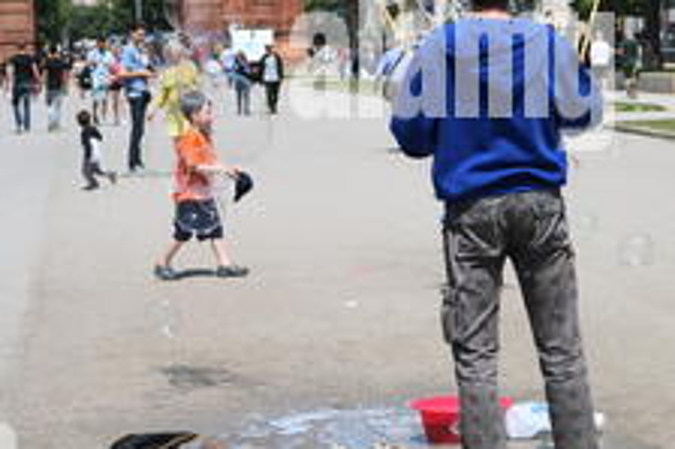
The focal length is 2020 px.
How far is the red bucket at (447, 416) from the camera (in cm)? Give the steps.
Edge pixels: (412, 408), (513, 400)
Physical size ~ 38.1 cm
Apparent size = sqrt((513 - 412)**2 + (408 - 400)**2) = 101 px
Distance = focal length * physical size / apparent size = 2020 * 38.1 / 101 = 762.0 cm
